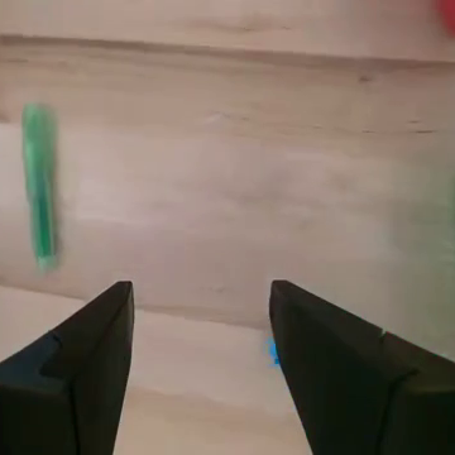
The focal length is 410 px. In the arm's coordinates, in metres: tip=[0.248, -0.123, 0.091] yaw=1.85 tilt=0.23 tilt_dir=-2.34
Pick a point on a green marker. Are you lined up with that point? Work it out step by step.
Green marker: at (39, 119)
Going straight down, the gripper lands at: (212, 237)
Error right in the image ≈ -0.094 m
Error up in the image ≈ 0.063 m
Image right, in the arm's axes = (cos(yaw), sin(yaw)) = (cos(1.85), sin(1.85)) = (-0.276, 0.961)
Image up, in the arm's axes = (-sin(yaw), cos(yaw)) = (-0.961, -0.276)
Move = error right × image right + error up × image up = -0.094 × (-0.276, 0.961) + 0.063 × (-0.961, -0.276) = (-0.035, -0.108) m
Target = tip + move = (0.248, -0.123) + (-0.035, -0.108) = (0.213, -0.231) m
Distance to move = √((-0.035)² + (-0.108)²) = 0.114 m
Lined up (within 0.02 m)? 0.114 ≥ 0.02, so no
